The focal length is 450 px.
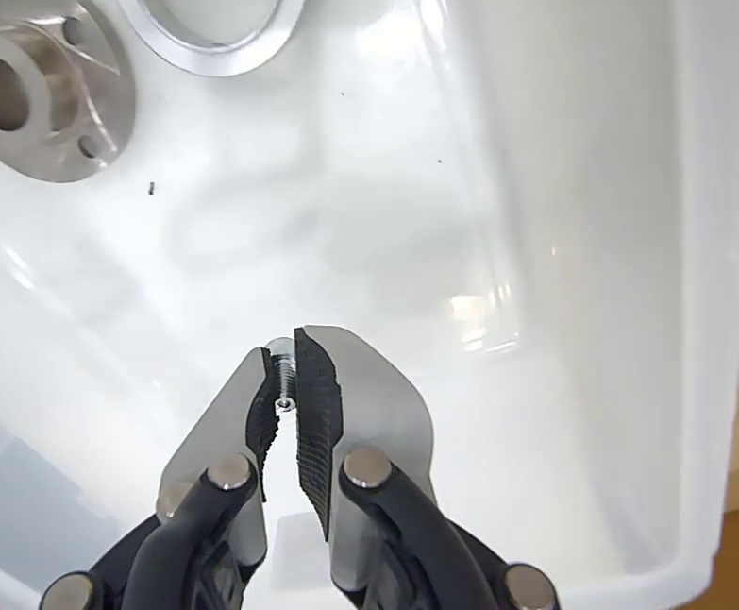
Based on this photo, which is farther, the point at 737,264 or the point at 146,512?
the point at 146,512

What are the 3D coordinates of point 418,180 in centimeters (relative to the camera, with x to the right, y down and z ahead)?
(1.3, -3.9, 15.1)

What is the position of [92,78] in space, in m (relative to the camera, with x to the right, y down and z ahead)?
(-0.078, -0.063, 0.125)

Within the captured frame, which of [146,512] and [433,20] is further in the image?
[146,512]

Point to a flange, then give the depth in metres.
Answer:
(34, 74), 0.110 metres

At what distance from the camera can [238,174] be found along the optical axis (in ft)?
0.487

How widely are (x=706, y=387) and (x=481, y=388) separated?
126 millimetres

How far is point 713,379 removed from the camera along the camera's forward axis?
74 millimetres

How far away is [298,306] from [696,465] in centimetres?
13.2

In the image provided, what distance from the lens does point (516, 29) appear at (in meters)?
0.127

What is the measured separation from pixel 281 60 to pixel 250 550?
0.126 m

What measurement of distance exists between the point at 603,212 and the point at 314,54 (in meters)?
0.097

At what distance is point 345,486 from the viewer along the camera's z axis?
8.1cm

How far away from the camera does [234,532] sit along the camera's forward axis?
0.248 feet

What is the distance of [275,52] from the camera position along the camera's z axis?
12.2cm

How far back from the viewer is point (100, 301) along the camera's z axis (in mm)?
174

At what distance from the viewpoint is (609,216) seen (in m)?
0.145

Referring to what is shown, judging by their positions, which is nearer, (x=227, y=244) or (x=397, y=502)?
(x=397, y=502)

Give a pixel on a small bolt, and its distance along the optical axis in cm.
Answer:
[283,378], 12.2 cm

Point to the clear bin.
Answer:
(697, 303)
